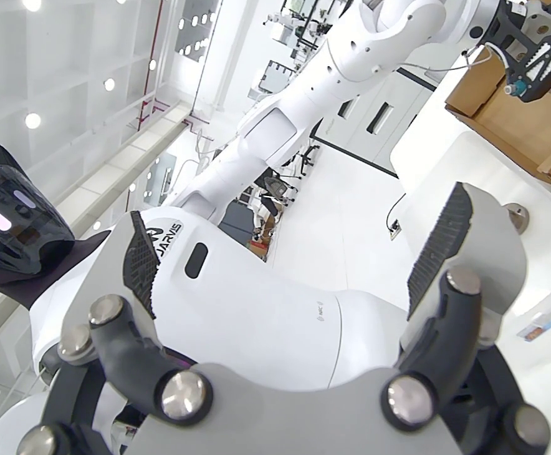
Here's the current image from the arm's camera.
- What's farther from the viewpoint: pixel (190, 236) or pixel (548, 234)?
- Pixel (190, 236)
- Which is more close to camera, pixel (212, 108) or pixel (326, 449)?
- Pixel (326, 449)
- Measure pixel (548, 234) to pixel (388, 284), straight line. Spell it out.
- One hundred seventy-eight centimetres
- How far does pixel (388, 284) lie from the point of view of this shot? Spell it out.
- Two hundred five centimetres
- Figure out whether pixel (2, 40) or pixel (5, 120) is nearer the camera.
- Pixel (2, 40)
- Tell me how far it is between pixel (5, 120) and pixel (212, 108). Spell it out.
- Three hundred sixty-four centimetres
